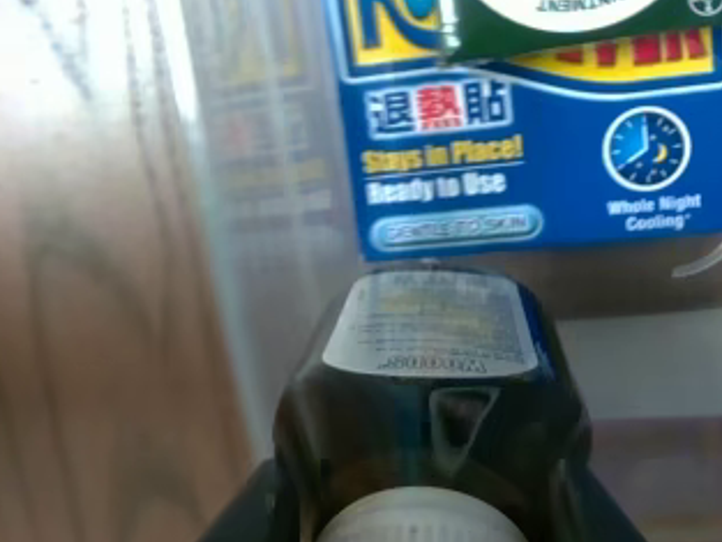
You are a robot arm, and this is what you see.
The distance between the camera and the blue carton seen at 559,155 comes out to 18.7 centimetres.
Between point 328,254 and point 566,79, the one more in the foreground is point 566,79.
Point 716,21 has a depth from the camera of 14.9 centimetres.
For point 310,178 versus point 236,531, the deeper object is point 310,178.
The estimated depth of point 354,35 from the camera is 19.2 centimetres.
